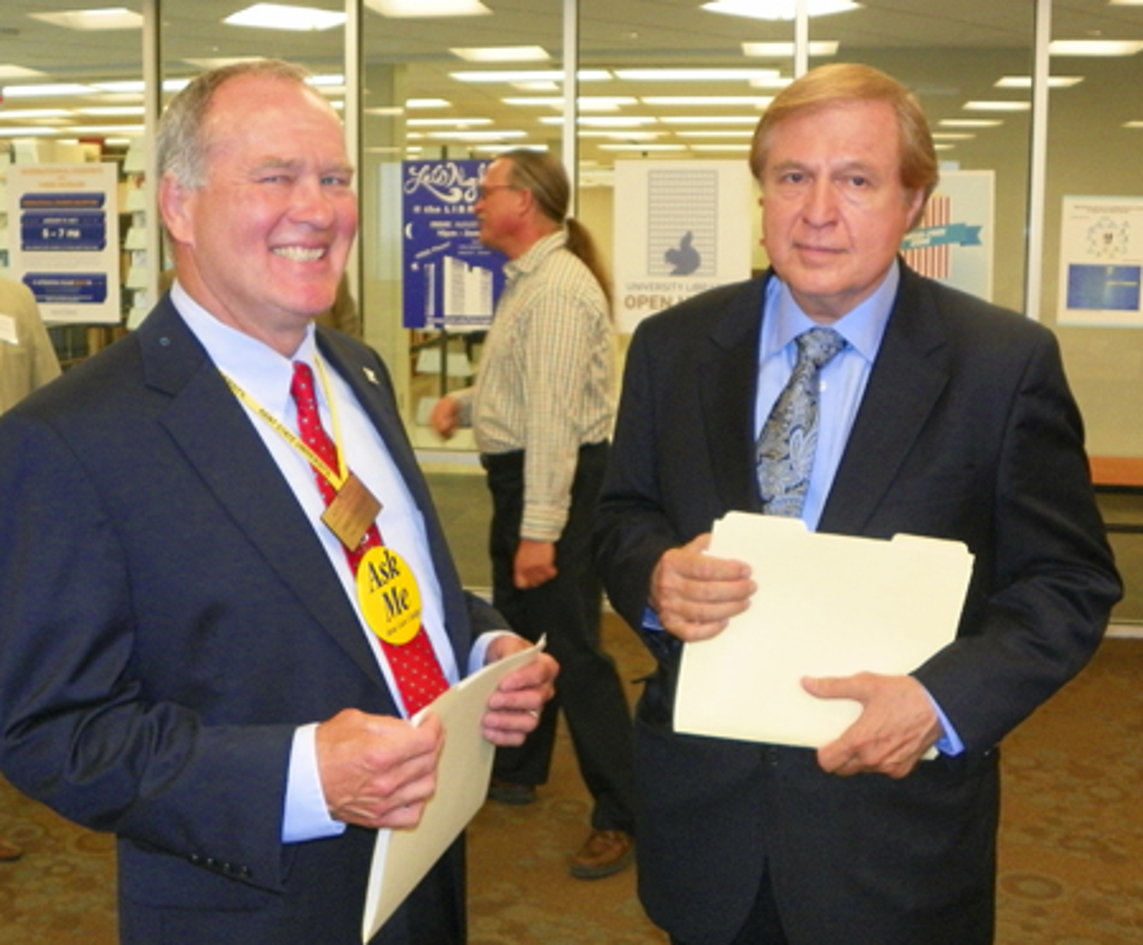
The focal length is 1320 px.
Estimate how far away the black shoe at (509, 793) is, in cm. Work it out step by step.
Edge pixels: (488, 791), (536, 797)
Actual span across the line of sight ≈ 16.0 cm
Span in the image = √((536 - 488)² + (797 - 791)²) = 48 px
Depth = focal length · actual span / span in the image = 1320 · 16.0 / 48 = 440.0 cm
